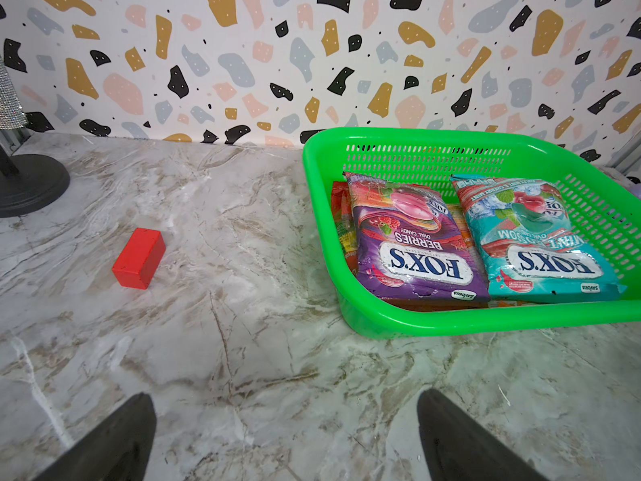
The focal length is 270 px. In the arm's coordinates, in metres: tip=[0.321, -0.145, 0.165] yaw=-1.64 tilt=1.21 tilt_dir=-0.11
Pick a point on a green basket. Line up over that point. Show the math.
Green basket: pixel (393, 154)
Where the gripper would land: (263, 464)
Offset right in the image ≈ 0.150 m
Offset up in the image ≈ 0.302 m
Image right, in the arm's axes = (cos(yaw), sin(yaw)) = (cos(-1.64), sin(-1.64)) = (-0.069, -0.998)
Image up, in the arm's axes = (-sin(yaw), cos(yaw)) = (0.998, -0.069)
Move = offset right × image right + offset up × image up = 0.150 × (-0.069, -0.998) + 0.302 × (0.998, -0.069) = (0.291, -0.171) m
Goal = tip + move = (0.321, -0.145) + (0.291, -0.171) = (0.612, -0.316) m
Distance to move = √(0.291² + (-0.171)²) = 0.338 m
Lined up to begin with (within 0.02 m)? 0.338 ≥ 0.02, so no
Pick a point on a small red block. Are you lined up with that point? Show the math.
Small red block: pixel (135, 267)
Where the gripper would land: (263, 464)
Offset right in the image ≈ -0.138 m
Offset up in the image ≈ 0.146 m
Image right, in the arm's axes = (cos(yaw), sin(yaw)) = (cos(-1.64), sin(-1.64)) = (-0.069, -0.998)
Image up, in the arm's axes = (-sin(yaw), cos(yaw)) = (0.998, -0.069)
Move = offset right × image right + offset up × image up = -0.138 × (-0.069, -0.998) + 0.146 × (0.998, -0.069) = (0.155, 0.128) m
Goal = tip + move = (0.321, -0.145) + (0.155, 0.128) = (0.476, -0.017) m
Distance to move = √(0.155² + 0.128²) = 0.201 m
Lined up (within 0.02 m)? 0.201 ≥ 0.02, so no
